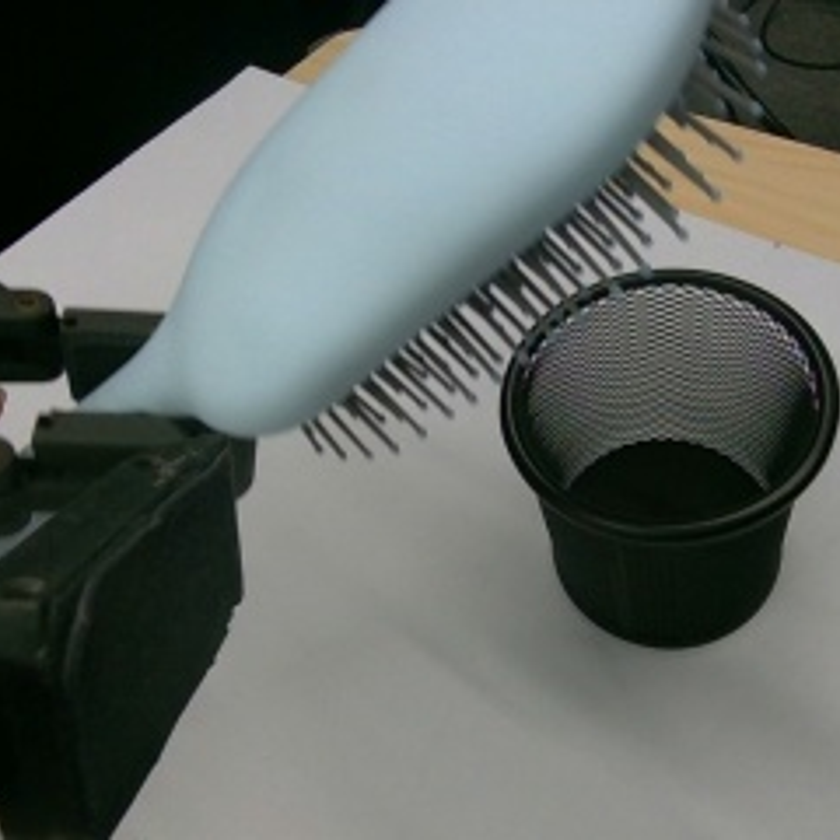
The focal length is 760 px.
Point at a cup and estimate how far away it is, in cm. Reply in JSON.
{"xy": [666, 393], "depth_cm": 27.3}
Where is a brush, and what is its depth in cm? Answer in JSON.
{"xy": [453, 187], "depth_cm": 11.5}
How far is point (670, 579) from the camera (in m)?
0.215
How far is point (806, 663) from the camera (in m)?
0.252
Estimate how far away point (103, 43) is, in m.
1.097
